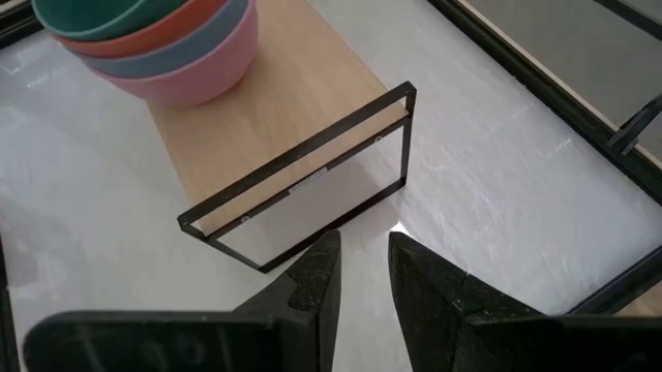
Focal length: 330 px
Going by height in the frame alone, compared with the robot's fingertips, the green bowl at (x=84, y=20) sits higher.
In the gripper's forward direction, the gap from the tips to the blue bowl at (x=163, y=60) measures 15.9 cm.
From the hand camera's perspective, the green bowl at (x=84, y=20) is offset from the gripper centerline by 8.7 cm up.
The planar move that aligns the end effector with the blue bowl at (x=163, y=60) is 13.6 cm to the left and 5.6 cm up.
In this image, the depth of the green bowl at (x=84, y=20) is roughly 26.4 cm.
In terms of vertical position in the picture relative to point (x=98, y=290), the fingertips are further up.
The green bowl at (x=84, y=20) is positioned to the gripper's left.
